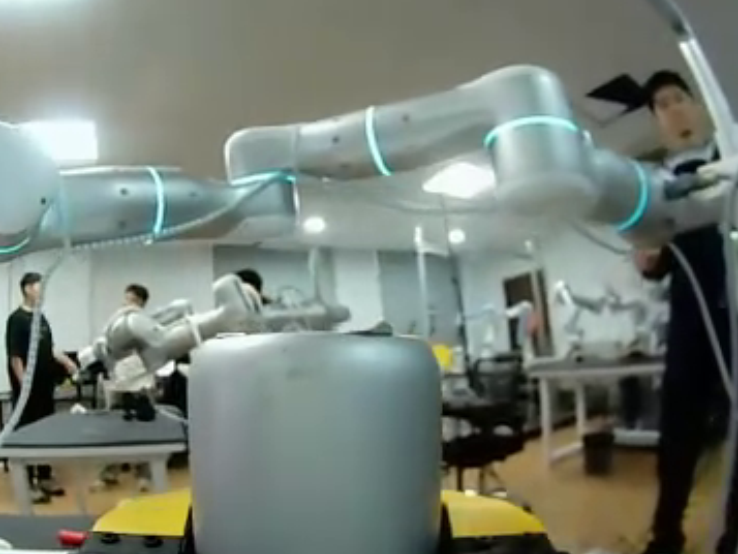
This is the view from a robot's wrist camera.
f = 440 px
Quick one: depth of the surface at column 371, row 284? Answer in meters. No need to be exact. Just the number.
Answer: 5.2
Does the surface at column 292, row 85 appear deeper in the image than the surface at column 557, row 441?
Answer: No
I want to know how far the surface at column 371, row 284 is from the surface at column 292, row 85. Answer in meters. No need to be exact. Just the number.
Answer: 3.0
